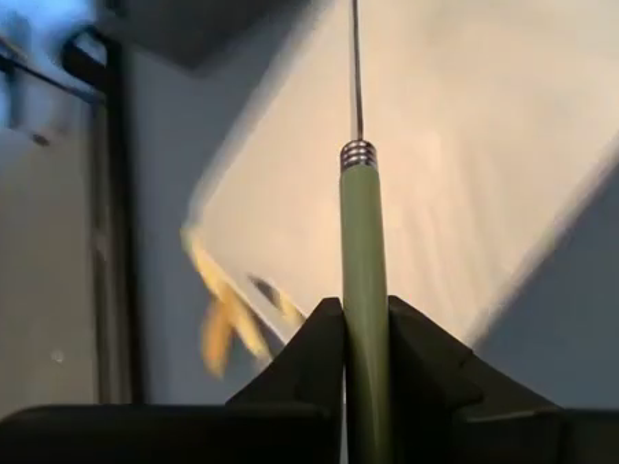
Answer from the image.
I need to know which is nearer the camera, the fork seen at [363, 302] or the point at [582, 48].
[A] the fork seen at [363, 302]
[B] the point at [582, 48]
A
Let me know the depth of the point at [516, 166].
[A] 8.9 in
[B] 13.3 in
A
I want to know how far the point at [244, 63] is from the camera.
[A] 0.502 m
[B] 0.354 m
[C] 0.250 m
B
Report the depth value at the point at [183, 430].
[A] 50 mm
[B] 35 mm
B
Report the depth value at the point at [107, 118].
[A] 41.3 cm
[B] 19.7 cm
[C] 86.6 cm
A
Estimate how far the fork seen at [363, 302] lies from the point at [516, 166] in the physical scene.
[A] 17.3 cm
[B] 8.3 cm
A
